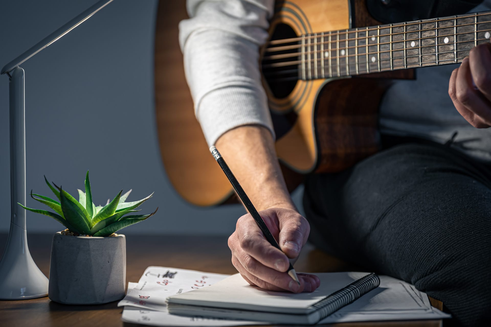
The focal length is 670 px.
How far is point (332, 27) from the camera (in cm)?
109.0
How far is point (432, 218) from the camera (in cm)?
85.7
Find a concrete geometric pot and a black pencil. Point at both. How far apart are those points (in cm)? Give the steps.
Concrete geometric pot: at (87, 269), depth ≈ 75.1 cm
Black pencil: at (250, 206), depth ≈ 75.5 cm
Difference across the image ≈ 19.4 cm
Depth difference = 75.5 − 75.1 = 0.4 cm
Total distance = √(difference across the image² + depth difference²) = √(19.4² + 0.4²) = 19.4 cm
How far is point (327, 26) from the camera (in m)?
1.099
